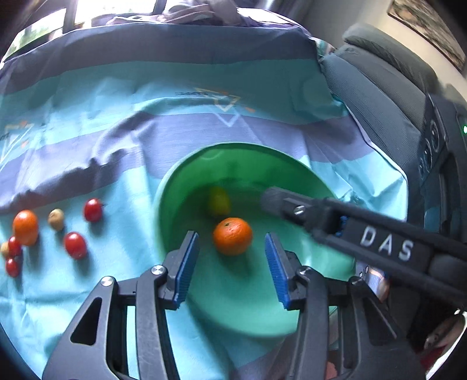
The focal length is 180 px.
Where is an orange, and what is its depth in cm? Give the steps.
Pixel: (232, 235)
Edges: (213, 236), (252, 236)
Apparent size = 252 - 213 = 39 px
Real size: about 4.1 cm
Depth = focal length * real size / apparent size = 180 * 4.1 / 39 = 18.9 cm
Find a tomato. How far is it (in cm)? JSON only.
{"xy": [93, 207], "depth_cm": 16.2}
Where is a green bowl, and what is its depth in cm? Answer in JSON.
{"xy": [232, 292], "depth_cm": 17.3}
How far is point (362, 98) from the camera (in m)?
0.487
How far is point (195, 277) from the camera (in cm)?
16.7
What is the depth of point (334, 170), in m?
0.435
